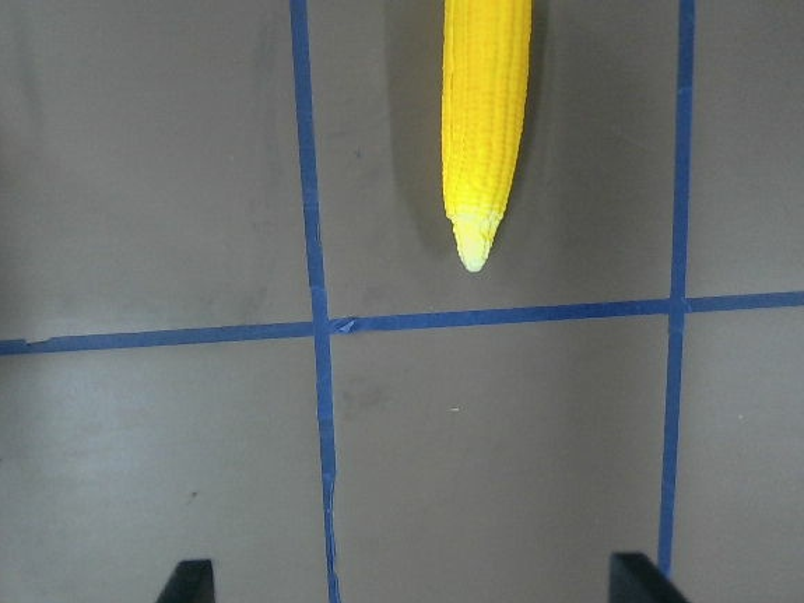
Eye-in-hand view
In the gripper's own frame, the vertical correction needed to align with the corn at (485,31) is 8 in up.
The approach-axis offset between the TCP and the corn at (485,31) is 9 in.
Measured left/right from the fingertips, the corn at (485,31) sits 2 in right.
